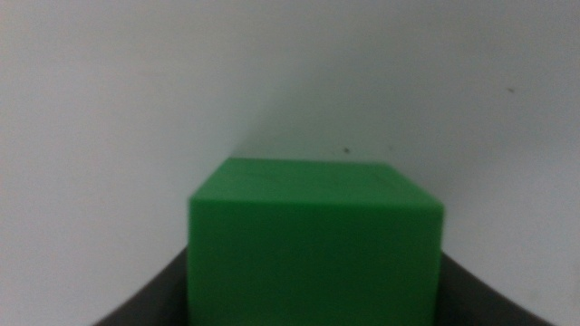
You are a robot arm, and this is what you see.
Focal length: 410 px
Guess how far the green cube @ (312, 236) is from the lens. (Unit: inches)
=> About 3.5 in from the camera.
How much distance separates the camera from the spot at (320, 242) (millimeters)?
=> It's 89 mm away.
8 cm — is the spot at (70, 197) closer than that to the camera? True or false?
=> false
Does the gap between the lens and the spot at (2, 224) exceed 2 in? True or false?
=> true
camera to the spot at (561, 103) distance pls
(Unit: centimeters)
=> Depth: 13.6 cm.
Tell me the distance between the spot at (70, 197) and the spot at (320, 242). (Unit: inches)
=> ~3.7 in
